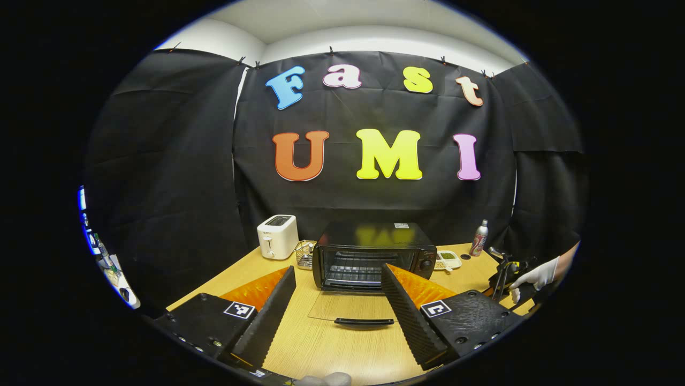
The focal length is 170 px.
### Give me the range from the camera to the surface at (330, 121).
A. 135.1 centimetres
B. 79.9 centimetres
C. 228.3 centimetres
B

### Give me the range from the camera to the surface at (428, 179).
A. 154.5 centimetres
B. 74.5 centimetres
B

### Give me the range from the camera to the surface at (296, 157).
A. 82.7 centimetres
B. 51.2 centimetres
A

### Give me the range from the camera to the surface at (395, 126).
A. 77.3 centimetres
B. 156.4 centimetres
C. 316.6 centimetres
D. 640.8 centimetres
A

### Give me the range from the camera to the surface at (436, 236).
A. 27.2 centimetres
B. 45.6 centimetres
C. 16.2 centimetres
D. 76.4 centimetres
D

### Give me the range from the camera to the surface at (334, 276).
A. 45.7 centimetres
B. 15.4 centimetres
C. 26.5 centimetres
A

